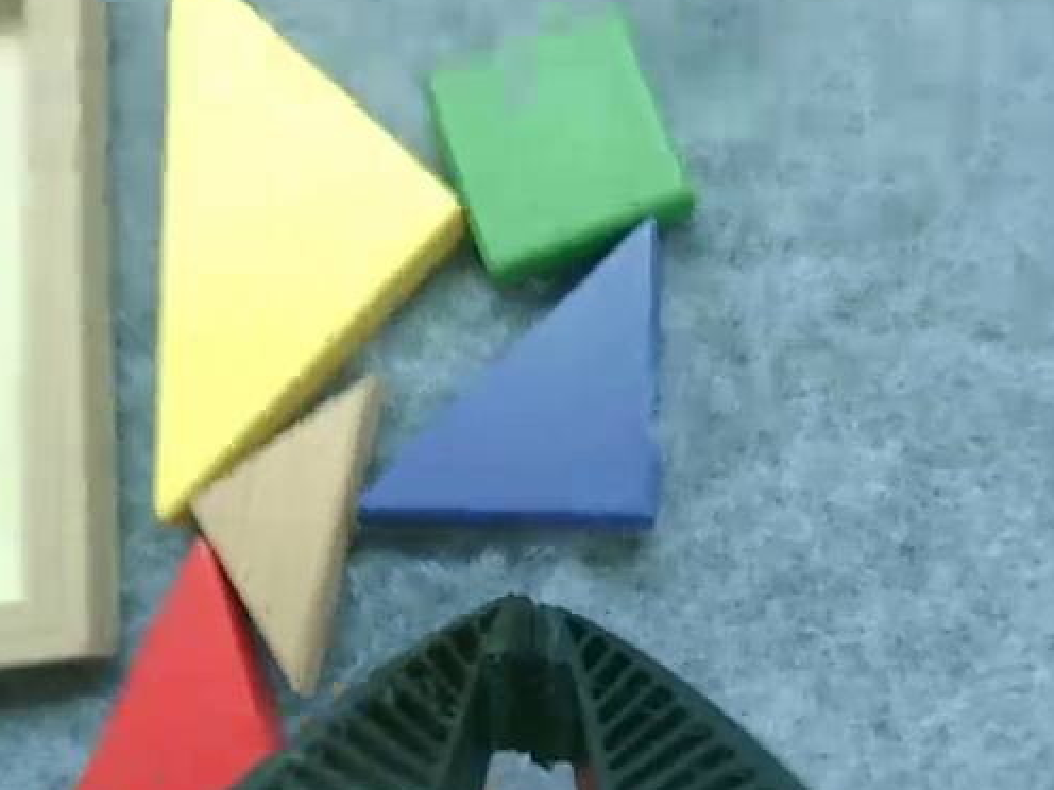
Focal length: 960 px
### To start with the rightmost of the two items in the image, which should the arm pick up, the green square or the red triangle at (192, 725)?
the green square

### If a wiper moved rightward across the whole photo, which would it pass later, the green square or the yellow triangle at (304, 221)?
the green square

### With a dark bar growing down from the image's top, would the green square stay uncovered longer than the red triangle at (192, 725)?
no

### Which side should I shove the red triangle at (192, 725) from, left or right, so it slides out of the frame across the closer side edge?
right

